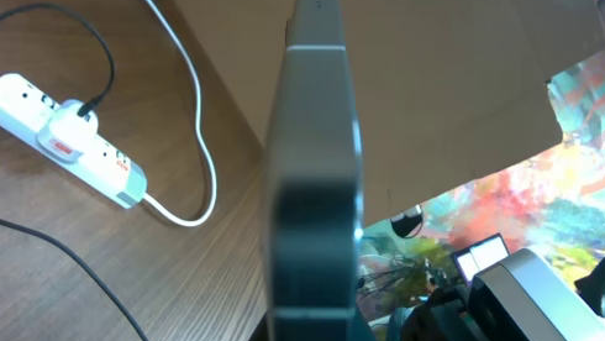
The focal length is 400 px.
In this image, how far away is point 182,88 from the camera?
805mm

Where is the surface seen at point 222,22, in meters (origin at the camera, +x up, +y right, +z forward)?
(0.343, -0.184, 0.940)

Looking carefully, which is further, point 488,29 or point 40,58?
point 488,29

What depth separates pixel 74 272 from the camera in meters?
0.443

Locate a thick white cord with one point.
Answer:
(199,113)

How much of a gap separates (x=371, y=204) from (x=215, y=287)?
523 millimetres

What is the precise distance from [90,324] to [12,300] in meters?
0.082

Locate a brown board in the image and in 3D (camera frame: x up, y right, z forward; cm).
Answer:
(452, 63), at (24.0, 33.8, 88.9)

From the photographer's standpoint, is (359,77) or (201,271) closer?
(201,271)

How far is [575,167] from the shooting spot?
232.0cm

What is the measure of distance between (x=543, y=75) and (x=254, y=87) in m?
0.663

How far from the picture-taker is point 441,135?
95.0cm

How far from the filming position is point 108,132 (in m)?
0.578

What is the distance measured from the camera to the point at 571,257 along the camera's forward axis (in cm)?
248.4

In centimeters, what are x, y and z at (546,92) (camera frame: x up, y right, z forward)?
(17.7, 55.1, 88.1)

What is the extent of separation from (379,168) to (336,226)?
97.8cm

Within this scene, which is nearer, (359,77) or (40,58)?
(40,58)

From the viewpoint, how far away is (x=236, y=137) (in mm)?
918

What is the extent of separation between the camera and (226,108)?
3.082 feet
